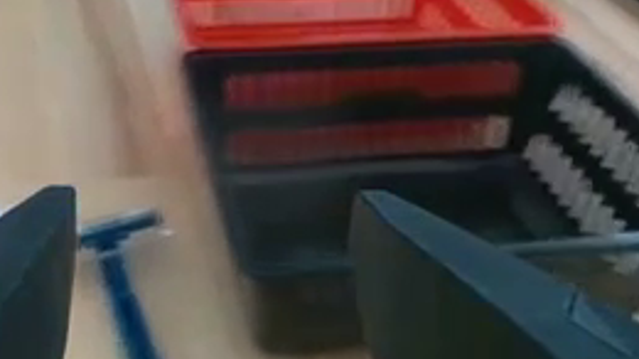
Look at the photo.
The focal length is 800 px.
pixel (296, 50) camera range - 29.7 centimetres.
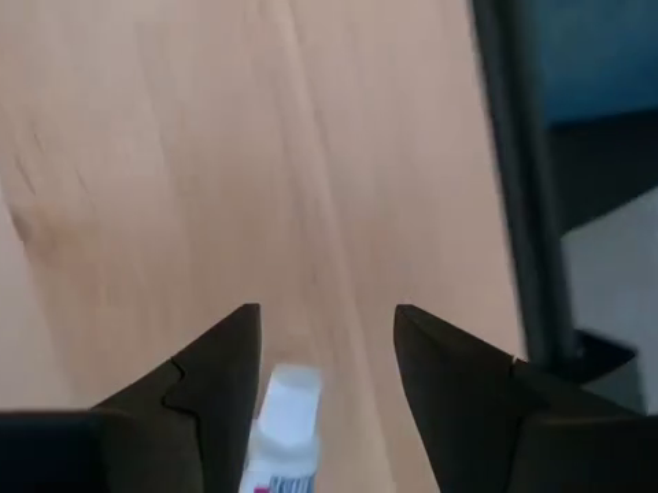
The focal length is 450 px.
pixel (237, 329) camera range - 8.9 centimetres.
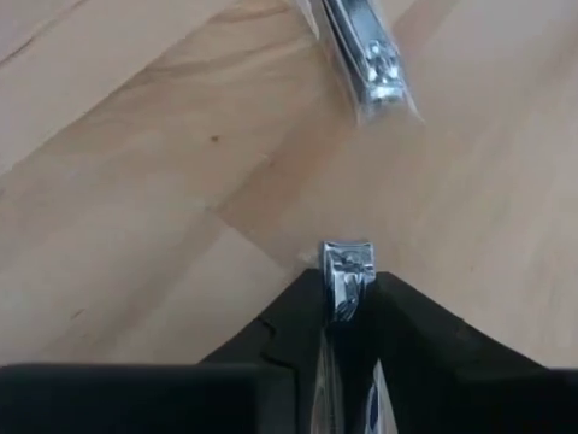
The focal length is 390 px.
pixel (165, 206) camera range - 10.0 centimetres.
